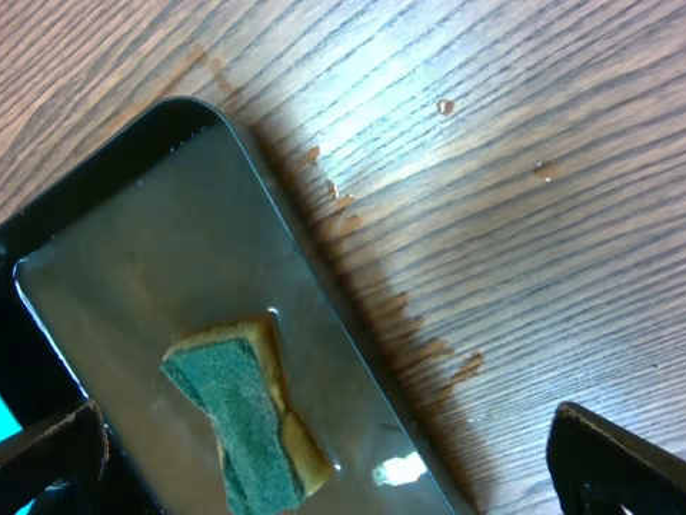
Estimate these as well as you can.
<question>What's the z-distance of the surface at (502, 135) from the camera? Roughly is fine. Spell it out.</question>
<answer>Nineteen centimetres</answer>
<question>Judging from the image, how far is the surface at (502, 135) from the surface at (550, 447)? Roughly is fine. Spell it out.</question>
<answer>Thirteen centimetres</answer>
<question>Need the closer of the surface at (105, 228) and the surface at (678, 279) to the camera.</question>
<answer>The surface at (678, 279)</answer>
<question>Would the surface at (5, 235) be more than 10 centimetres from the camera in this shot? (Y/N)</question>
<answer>Y</answer>
